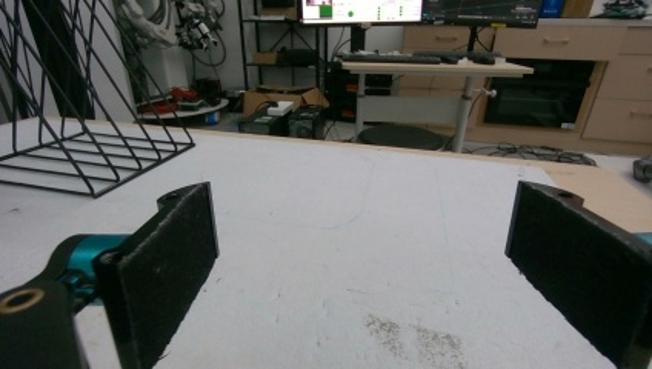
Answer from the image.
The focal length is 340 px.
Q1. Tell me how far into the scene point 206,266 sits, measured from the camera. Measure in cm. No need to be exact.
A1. Approximately 9 cm.

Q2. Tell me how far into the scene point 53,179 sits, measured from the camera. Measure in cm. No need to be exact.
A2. Approximately 35 cm.

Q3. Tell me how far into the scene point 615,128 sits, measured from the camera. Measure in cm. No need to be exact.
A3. Approximately 229 cm.

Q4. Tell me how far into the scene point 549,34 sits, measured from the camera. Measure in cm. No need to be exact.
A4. Approximately 213 cm.

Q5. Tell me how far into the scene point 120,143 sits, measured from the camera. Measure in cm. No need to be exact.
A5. Approximately 46 cm.

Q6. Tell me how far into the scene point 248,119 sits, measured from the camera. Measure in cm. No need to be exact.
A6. Approximately 172 cm.

